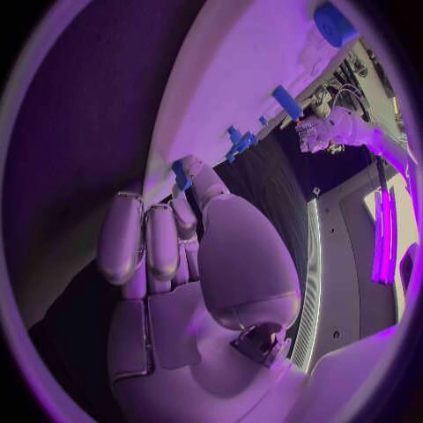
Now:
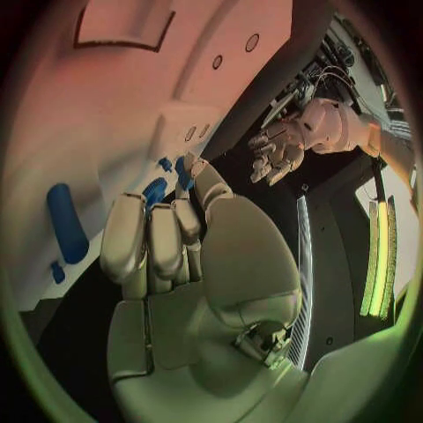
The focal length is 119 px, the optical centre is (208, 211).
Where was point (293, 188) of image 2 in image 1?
[304, 191]
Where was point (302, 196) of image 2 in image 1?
[313, 200]
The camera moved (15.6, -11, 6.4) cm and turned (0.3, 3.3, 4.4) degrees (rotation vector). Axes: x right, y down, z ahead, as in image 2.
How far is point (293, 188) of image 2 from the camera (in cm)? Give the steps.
Match in image 1: (304, 191)
Lens distortion: too large to triangulate
Depth by eye ≈ 225.8 cm
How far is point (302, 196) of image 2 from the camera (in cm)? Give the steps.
Match in image 1: (313, 200)
Lens distortion: too large to triangulate
Depth by eye ≈ 221.5 cm
